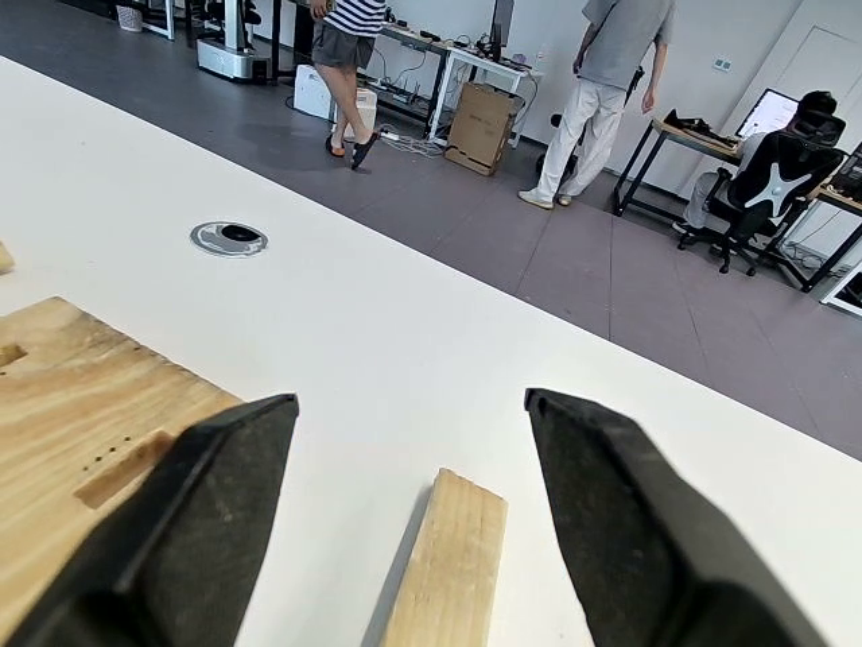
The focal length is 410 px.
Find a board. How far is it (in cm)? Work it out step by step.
Pixel: (445, 600)
Edges: (411, 556), (494, 584)
Size in the image = √((494 − 411)² + (584 − 556)²) = 88 px
Real size ≈ 3.1 cm
Depth = focal length × real size ÷ size in the image = 410 × 3.1 ÷ 88 = 14.4 cm
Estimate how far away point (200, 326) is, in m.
0.25
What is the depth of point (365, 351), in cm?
27.8
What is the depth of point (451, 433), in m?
0.24
